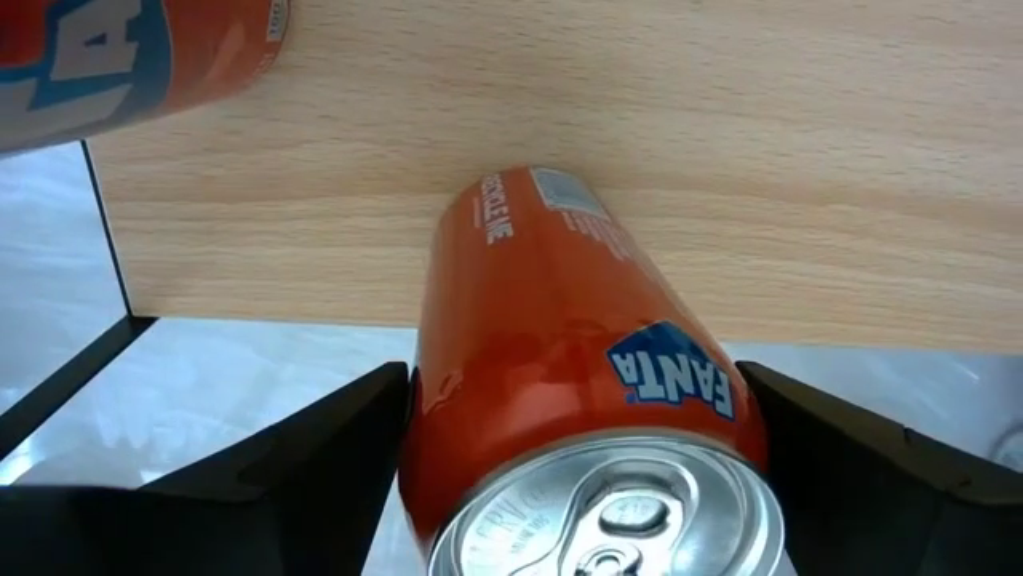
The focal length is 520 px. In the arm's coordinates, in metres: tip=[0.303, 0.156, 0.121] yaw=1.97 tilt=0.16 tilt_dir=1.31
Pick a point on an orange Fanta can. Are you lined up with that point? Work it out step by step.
Orange Fanta can: pixel (584, 399)
Going straight down, the gripper lands at: (563, 383)
Error right in the picture ≈ -0.005 m, ignoring height (the point only appears right of the landing spot because of the viewpoint)
Error up in the picture ≈ 0.022 m, ignoring height (the point only appears below the landing spot because of the viewpoint)
Picture right, in the arm's axes = (cos(yaw), sin(yaw)) = (cos(1.97), sin(1.97)) = (-0.389, 0.921)
Picture up, in the arm's axes = (-sin(yaw), cos(yaw)) = (-0.921, -0.389)
Move = error right × picture right + error up × picture up = -0.005 × (-0.389, 0.921) + 0.022 × (-0.921, -0.389) = (-0.018, -0.013) m
Goal = tip + move = (0.303, 0.156) + (-0.018, -0.013) = (0.285, 0.143) m
Length of the move = √((-0.018)² + (-0.013)²) = 0.022 m
Lined up (within 0.02 m)? 0.022 ≥ 0.02, so no
